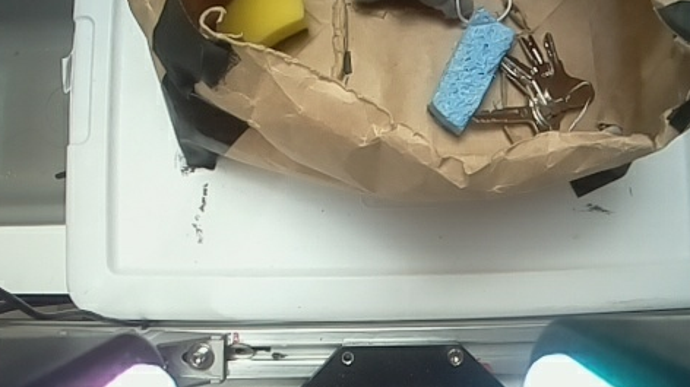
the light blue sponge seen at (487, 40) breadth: 0.027 m
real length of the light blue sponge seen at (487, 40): 0.069 m
